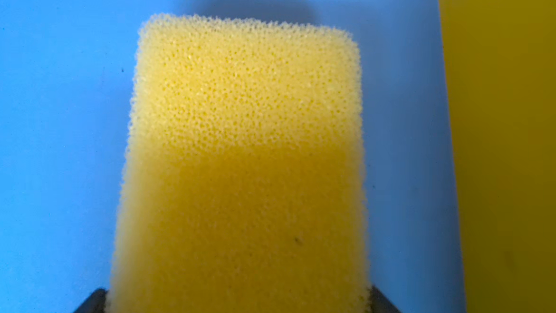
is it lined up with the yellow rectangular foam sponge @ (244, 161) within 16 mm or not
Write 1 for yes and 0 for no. 0
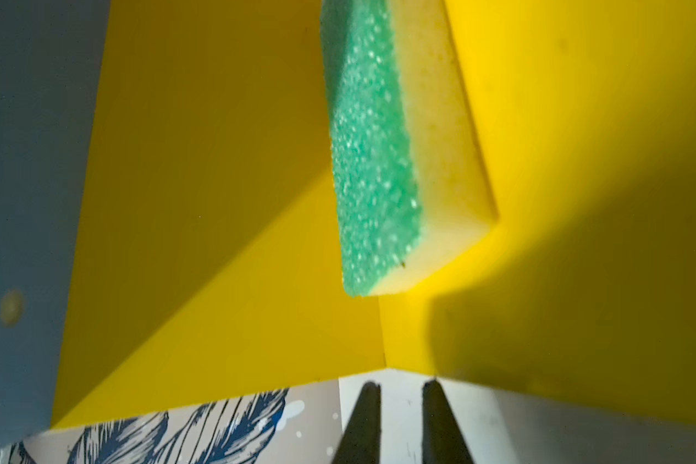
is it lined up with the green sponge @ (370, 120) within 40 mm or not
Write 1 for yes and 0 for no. 0
